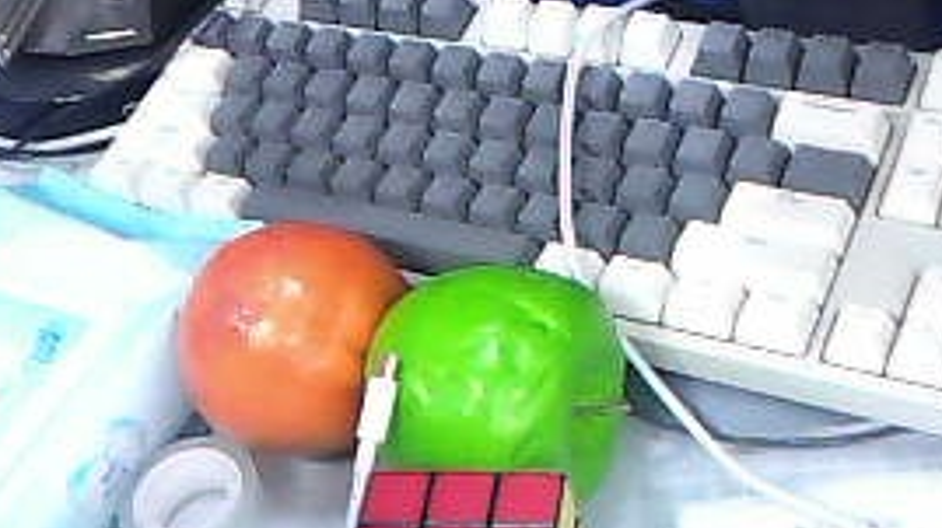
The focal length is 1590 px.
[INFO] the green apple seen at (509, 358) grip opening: 7.7 centimeters
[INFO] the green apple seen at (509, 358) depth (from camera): 45.4 centimeters
